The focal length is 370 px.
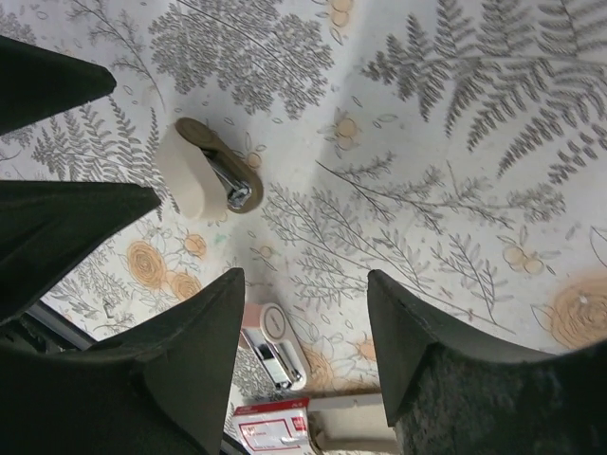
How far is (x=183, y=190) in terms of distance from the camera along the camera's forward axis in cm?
19.6

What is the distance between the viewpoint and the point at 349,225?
21.1 cm

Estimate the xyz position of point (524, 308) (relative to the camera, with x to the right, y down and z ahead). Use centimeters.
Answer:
(11.0, 3.9, 18.6)

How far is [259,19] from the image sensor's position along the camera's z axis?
0.647ft

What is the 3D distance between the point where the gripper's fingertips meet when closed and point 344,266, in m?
0.075

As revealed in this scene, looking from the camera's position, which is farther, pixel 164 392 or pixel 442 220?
pixel 442 220

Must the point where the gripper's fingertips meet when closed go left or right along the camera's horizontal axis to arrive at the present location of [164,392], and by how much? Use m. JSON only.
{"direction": "left", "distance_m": 0.026}

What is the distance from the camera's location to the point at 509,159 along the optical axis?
17.0cm

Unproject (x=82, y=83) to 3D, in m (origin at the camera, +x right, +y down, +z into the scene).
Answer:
(-0.112, -0.074, 0.182)

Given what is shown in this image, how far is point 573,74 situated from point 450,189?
0.220 feet

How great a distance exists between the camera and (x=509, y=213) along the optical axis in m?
0.176

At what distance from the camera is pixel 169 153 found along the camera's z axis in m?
0.206

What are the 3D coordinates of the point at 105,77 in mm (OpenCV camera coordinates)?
(-102, -78, 186)

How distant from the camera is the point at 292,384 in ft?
0.807

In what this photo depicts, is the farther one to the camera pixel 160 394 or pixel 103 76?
pixel 103 76

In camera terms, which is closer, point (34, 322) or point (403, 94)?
point (403, 94)

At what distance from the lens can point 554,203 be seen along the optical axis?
0.167m

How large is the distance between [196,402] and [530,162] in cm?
16.6

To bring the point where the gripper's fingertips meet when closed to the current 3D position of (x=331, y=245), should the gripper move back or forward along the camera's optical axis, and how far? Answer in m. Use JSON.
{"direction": "forward", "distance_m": 0.070}

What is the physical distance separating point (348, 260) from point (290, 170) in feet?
0.205

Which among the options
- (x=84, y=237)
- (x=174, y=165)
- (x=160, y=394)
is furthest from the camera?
(x=174, y=165)

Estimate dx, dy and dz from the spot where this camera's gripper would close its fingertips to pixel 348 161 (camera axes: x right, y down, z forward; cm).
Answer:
(2.3, -5.6, 5.1)

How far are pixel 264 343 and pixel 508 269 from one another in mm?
150

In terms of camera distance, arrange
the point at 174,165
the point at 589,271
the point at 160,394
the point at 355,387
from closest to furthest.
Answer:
the point at 160,394
the point at 589,271
the point at 174,165
the point at 355,387

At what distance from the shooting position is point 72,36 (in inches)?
9.94

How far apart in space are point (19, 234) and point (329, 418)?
0.215 meters

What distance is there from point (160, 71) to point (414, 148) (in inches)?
6.47
